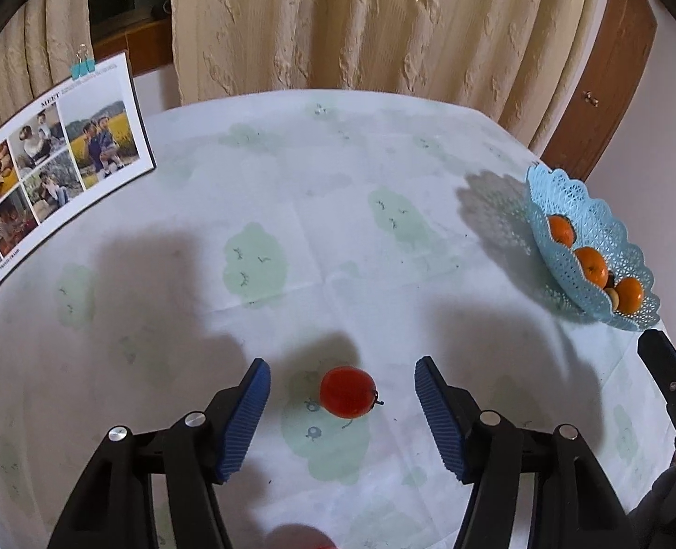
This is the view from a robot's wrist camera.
Q: how far away is the red tomato located at column 346, row 391 from the camera in this shot
Report lengths in centimetres. Return JSON.
A: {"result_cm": 12.4}
Q: Kindly provide the distance between the surface at column 351, row 444 and the surface at column 371, row 175. Report lengths in centimetres. Return JSON.
A: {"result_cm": 22.8}
Q: The surface at column 159, row 118 and the surface at column 139, row 134: which one is nearer to the camera? Return JSON.
A: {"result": "surface at column 139, row 134"}
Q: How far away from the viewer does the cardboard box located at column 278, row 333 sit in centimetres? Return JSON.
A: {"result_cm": null}
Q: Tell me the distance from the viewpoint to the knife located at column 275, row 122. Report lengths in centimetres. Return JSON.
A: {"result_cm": null}
